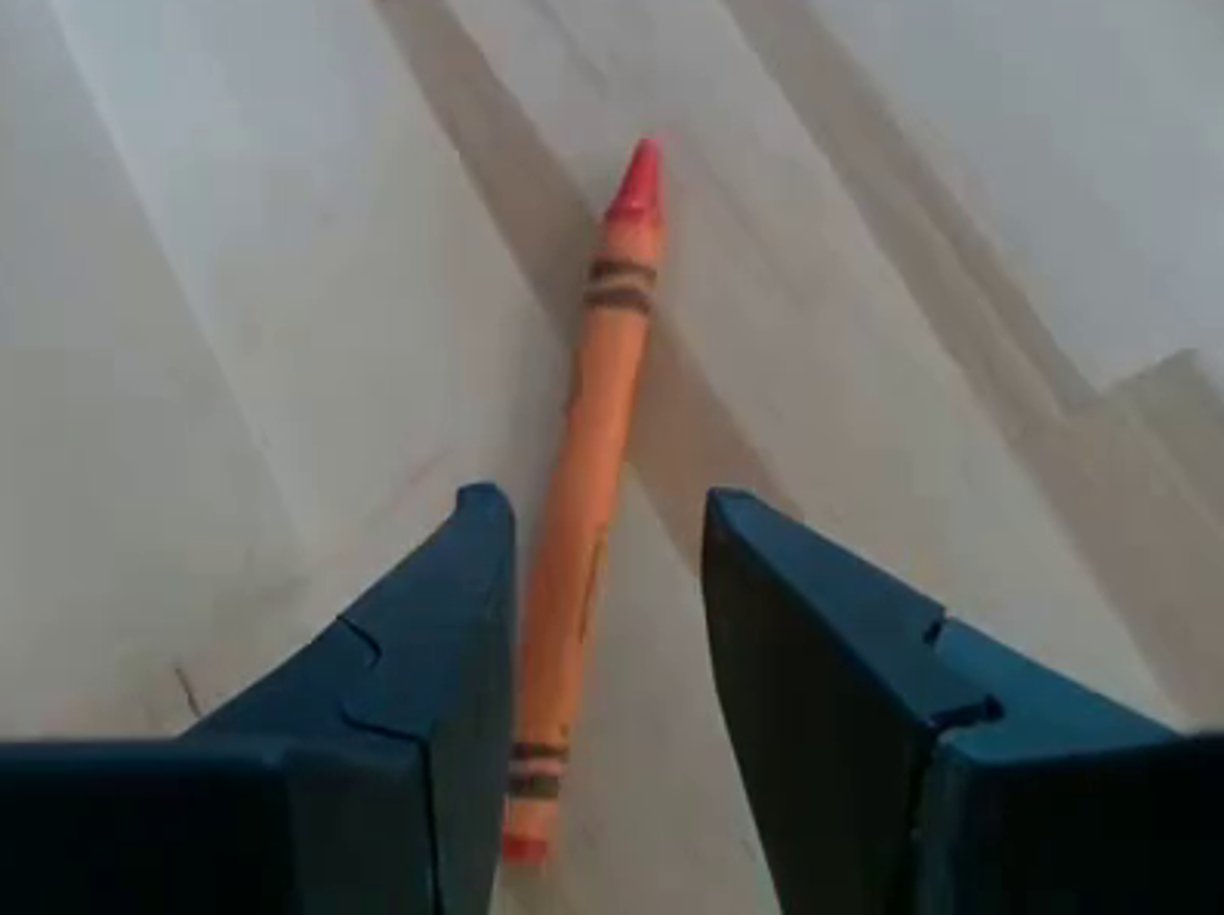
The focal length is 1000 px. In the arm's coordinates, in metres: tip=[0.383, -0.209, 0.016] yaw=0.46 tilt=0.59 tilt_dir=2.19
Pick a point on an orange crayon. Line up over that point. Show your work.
Orange crayon: pixel (584, 472)
Going straight down, the gripper lands at: (626, 539)
Error right in the picture ≈ -0.006 m
Error up in the picture ≈ 0.008 m
Picture right, in the arm's axes = (cos(yaw), sin(yaw)) = (cos(0.46), sin(0.46)) = (0.896, 0.444)
Picture up, in the arm's axes = (-sin(yaw), cos(yaw)) = (-0.444, 0.896)
Move = error right × picture right + error up × picture up = -0.006 × (0.896, 0.444) + 0.008 × (-0.444, 0.896) = (-0.009, 0.005) m
Goal = tip + move = (0.383, -0.209) + (-0.009, 0.005) = (0.374, -0.204) m
Length of the move = √((-0.009)² + 0.005²) = 0.010 m
Lined up before the move (within 0.02 m)? 0.010 < 0.02, so yes
